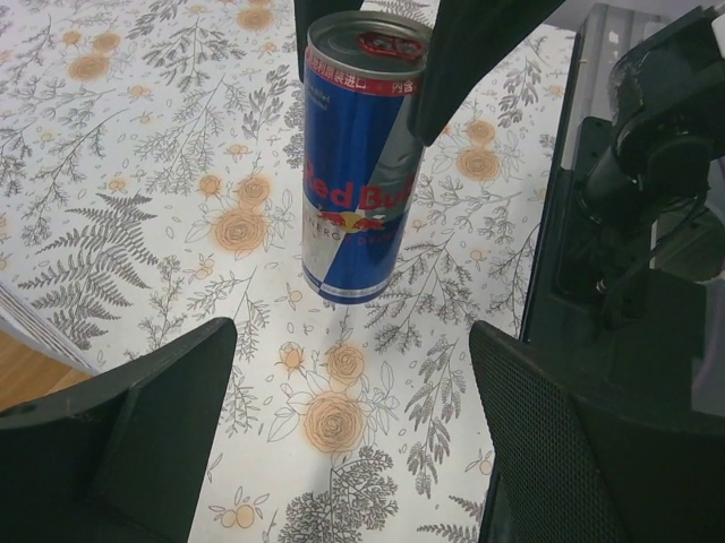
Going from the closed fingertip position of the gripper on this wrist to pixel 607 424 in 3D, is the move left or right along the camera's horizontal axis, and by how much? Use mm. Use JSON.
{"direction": "right", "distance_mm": 40}

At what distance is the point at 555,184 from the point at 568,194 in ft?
0.047

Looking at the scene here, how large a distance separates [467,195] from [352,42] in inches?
9.90

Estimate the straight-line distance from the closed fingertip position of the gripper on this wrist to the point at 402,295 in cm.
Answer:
19.8

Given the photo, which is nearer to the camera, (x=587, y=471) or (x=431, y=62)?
(x=587, y=471)

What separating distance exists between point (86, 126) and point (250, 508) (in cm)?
37.1

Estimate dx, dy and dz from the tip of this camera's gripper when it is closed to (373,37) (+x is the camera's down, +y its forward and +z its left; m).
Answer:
(-0.105, 0.012, -0.009)

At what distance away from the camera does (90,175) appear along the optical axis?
389 mm

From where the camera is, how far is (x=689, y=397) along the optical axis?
0.311m

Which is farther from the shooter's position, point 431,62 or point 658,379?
point 658,379

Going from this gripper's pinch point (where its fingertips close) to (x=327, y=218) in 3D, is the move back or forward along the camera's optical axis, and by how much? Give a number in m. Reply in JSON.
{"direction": "forward", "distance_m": 0.053}

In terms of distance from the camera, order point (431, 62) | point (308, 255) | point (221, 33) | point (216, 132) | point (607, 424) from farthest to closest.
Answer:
point (221, 33) > point (216, 132) > point (308, 255) > point (431, 62) > point (607, 424)

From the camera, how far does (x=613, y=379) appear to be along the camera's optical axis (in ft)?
1.034

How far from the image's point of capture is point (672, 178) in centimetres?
28.4

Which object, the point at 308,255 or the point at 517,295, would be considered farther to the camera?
the point at 517,295

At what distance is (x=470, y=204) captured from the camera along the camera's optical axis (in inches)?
15.12

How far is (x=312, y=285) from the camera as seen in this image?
0.829 feet

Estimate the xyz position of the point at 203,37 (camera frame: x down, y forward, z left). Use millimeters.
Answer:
(-258, 477, 163)

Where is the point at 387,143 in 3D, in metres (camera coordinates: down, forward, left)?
(-0.049, 0.165, -0.013)

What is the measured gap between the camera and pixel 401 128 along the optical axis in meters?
0.161

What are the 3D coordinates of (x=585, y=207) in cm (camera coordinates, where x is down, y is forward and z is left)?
(-5.7, 37.1, -19.4)

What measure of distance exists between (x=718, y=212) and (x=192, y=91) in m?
0.497

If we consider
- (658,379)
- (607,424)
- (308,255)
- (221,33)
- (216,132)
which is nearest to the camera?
(607,424)

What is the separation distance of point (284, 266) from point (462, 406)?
169 millimetres

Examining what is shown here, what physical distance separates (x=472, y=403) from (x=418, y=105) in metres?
0.219

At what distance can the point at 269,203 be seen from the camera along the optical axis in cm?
38.0

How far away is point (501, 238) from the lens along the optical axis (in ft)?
1.211
